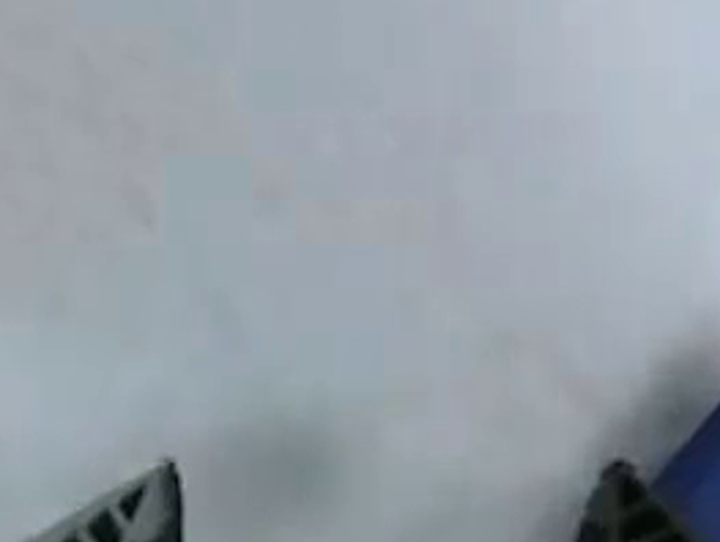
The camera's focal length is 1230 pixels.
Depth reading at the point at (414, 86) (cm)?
Around 13.7 cm

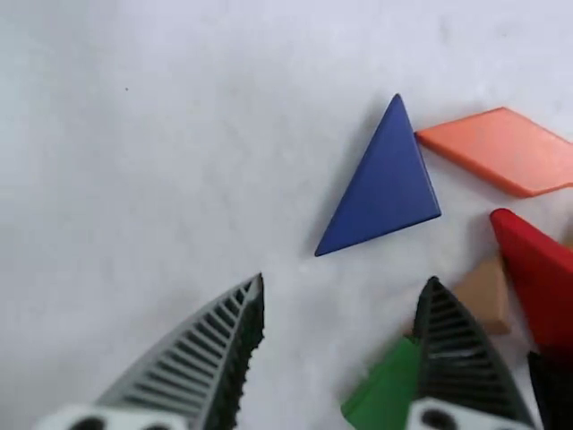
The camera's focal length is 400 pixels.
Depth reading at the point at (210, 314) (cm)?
Around 10.3 cm

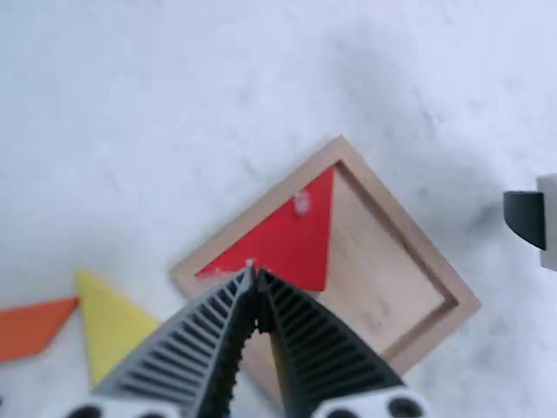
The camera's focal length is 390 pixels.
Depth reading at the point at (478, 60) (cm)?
Around 22.4 cm

